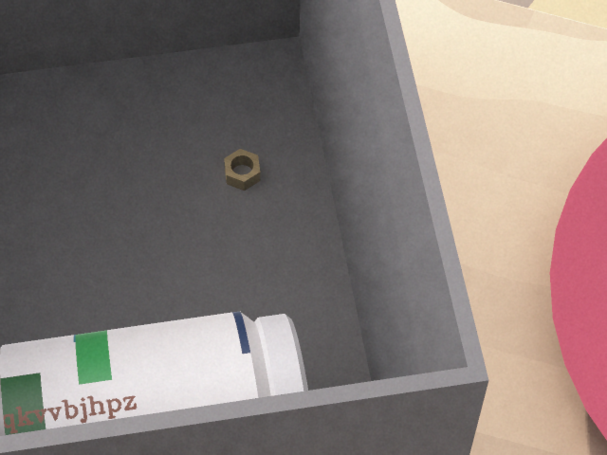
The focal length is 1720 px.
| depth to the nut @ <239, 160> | 814 mm |
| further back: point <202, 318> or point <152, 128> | point <152, 128> |
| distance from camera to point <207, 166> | 817 mm |
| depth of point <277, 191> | 810 mm |
